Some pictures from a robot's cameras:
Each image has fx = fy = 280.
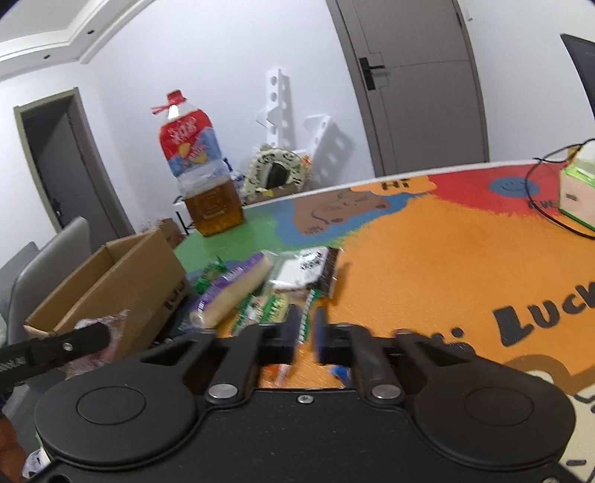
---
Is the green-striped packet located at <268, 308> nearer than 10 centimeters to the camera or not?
no

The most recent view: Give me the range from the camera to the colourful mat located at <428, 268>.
That's 27 centimeters.

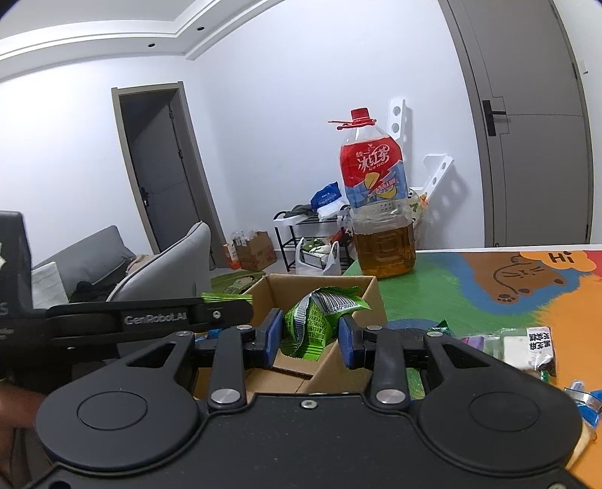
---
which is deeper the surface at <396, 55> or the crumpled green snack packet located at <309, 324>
The farther one is the surface at <396, 55>.

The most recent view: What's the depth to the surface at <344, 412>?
Depth: 5 centimeters.

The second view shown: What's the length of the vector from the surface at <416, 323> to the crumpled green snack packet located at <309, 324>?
About 27 centimeters.

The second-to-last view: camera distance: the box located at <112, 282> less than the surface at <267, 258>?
yes

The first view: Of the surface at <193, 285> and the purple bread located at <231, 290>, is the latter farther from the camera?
no

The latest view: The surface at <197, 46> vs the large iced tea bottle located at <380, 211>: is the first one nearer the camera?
no

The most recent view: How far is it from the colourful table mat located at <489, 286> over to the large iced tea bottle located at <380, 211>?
That's roughly 22 centimeters.

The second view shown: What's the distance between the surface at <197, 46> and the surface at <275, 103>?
Just about 115 centimeters.

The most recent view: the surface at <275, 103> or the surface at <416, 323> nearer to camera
Going with the surface at <416, 323>.

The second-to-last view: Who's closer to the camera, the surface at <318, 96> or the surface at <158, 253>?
The surface at <158, 253>, it seems.

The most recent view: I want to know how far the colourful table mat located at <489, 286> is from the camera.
37 centimeters from the camera.

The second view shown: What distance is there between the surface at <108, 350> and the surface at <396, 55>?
roughly 201 centimeters

